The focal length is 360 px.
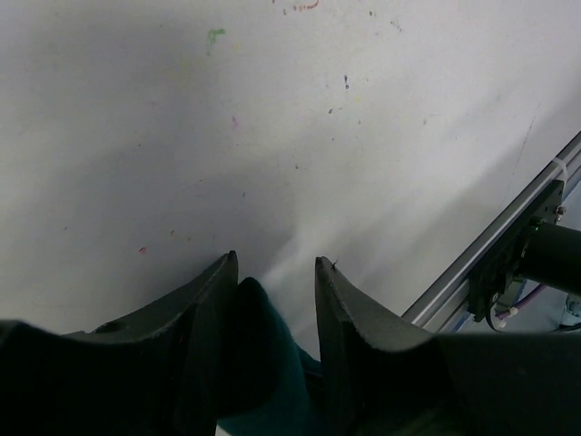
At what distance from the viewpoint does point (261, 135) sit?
14.5 centimetres

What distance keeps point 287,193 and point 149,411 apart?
111 millimetres

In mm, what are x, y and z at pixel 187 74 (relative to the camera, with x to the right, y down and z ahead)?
(-34, -49, 119)

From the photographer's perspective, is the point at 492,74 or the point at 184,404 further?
the point at 492,74

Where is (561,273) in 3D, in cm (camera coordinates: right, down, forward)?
(25.9, 5.1, 33.5)

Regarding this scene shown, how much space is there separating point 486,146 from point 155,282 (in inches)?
10.41

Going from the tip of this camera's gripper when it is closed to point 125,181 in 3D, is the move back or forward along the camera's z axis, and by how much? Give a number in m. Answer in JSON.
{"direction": "back", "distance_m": 0.033}

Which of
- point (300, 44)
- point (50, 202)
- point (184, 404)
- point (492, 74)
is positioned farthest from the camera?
point (492, 74)

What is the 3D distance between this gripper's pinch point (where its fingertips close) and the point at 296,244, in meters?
0.028

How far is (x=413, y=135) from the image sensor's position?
211 millimetres

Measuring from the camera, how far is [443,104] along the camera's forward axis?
22.3cm

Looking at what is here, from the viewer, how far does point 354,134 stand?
179 millimetres

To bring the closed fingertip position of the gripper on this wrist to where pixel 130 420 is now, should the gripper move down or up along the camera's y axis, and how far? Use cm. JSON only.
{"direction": "down", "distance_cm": 1.6}

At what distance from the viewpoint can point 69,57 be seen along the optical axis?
3.84 inches

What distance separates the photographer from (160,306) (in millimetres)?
90

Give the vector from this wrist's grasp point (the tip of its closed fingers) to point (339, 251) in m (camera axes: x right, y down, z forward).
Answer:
(0.034, -0.001, 0.049)

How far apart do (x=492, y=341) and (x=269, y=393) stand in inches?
4.97

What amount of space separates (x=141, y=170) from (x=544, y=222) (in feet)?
1.316

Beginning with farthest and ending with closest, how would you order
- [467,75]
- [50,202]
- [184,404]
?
1. [467,75]
2. [50,202]
3. [184,404]

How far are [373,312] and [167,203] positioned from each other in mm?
81

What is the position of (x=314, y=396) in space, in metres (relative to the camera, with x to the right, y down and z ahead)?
(0.012, 0.080, 0.160)

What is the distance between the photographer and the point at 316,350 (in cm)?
21.0

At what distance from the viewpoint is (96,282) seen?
0.119 meters

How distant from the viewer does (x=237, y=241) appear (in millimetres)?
152

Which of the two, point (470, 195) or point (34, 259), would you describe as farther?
point (470, 195)

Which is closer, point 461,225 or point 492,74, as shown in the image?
point 492,74

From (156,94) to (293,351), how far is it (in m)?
0.117
